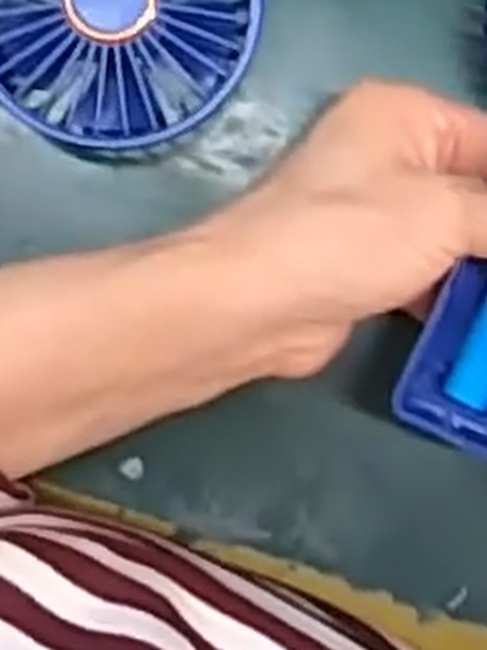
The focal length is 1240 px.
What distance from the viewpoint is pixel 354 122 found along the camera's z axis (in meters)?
0.33

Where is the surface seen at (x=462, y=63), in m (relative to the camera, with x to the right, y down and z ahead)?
(0.074, -0.088, 0.408)

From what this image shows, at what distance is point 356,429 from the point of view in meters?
0.41

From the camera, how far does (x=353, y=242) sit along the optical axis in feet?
1.02

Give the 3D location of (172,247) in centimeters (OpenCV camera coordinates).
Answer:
(-1.8, -2.0, 31.6)

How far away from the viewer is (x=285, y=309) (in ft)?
1.04

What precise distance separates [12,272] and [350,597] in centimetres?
16.6

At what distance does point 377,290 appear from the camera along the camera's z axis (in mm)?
316

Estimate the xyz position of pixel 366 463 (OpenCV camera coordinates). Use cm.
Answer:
(4.0, 4.5, 41.3)

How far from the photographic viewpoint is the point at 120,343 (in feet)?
1.04

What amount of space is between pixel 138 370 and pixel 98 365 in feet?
0.04

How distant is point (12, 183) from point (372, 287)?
5.68 inches

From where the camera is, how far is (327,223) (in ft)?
1.01

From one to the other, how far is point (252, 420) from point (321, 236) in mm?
115

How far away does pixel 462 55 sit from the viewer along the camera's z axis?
40.7cm

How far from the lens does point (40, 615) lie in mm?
282
